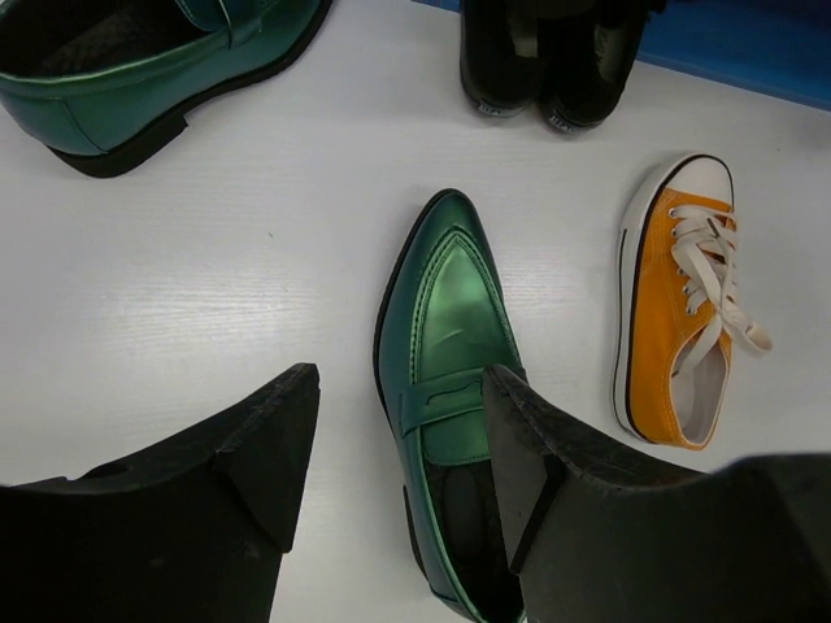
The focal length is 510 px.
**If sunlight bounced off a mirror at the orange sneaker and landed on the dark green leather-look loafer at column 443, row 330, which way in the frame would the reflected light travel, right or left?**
left

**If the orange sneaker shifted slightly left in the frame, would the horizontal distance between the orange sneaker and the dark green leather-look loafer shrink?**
yes

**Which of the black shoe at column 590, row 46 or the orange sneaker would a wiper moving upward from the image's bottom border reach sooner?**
the orange sneaker

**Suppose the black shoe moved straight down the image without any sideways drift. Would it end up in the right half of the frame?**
yes

